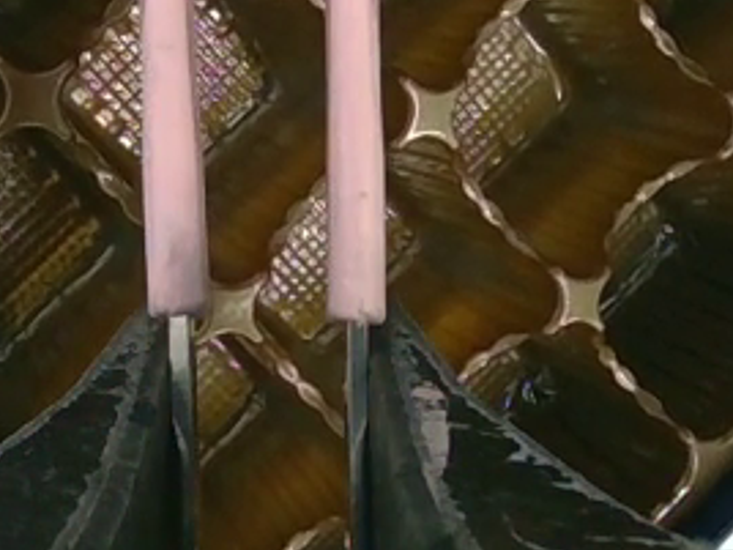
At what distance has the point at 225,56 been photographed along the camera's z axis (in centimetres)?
20.9

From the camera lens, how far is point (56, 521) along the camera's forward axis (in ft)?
0.267

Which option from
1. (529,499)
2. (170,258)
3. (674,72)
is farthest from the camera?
(674,72)

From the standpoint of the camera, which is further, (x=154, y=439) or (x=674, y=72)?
(x=674, y=72)

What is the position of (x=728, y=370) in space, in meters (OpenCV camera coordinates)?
(0.065, 0.017, 0.221)

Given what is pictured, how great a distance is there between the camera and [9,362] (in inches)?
8.20

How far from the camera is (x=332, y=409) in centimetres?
19.6

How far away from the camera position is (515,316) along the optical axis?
201 mm

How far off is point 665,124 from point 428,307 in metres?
0.053

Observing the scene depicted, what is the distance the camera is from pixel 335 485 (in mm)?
199

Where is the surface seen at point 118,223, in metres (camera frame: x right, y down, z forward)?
(-0.045, -0.010, 0.211)

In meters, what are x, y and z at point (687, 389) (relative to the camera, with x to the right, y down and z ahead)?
(0.058, 0.020, 0.221)

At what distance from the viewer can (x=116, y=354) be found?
12.0 centimetres

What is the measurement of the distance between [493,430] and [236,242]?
9.3 cm

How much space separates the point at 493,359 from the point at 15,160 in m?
0.089

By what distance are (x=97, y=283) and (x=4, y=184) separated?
0.024m

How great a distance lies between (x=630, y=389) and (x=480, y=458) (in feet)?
0.417

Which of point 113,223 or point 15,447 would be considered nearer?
point 15,447

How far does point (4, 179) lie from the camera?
202 millimetres

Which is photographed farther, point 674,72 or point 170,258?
point 674,72

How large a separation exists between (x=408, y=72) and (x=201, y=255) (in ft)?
0.222

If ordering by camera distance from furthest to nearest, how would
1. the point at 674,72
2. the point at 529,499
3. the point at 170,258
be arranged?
the point at 674,72 > the point at 170,258 > the point at 529,499

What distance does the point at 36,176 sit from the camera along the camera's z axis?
0.204 m
